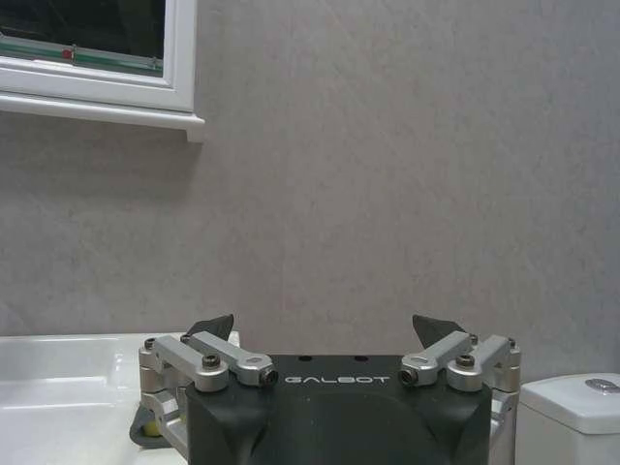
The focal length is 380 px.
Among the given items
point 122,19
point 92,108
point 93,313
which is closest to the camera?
point 92,108

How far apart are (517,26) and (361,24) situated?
42.1 centimetres

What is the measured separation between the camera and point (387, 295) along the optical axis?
33.14 inches

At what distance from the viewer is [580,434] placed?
0.770 m

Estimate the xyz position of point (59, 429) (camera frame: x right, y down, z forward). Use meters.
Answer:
(-0.361, 0.286, 0.551)

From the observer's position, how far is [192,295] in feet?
2.407

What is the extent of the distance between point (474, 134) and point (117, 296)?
85.5 cm

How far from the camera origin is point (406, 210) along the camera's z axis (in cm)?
85.1

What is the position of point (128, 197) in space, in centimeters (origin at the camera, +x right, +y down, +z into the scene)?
(-32.8, -7.2, 70.0)

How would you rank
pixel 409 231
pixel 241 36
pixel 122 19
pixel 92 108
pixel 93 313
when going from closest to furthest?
pixel 92 108
pixel 122 19
pixel 93 313
pixel 241 36
pixel 409 231

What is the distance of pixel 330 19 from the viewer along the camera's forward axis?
2.626ft

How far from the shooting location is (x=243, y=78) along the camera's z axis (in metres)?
0.754

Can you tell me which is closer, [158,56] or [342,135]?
[158,56]

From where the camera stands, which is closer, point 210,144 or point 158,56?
point 158,56

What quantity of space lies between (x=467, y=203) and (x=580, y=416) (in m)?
0.499

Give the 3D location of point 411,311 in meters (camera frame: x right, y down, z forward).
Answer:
(0.241, 0.172, 0.855)

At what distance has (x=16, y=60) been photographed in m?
0.558

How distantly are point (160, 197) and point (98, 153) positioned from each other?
132 millimetres

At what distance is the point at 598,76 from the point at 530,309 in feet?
2.125

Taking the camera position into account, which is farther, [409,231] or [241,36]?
[409,231]

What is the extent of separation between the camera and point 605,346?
39.39 inches

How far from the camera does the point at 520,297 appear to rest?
0.933 meters

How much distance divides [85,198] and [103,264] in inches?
4.94
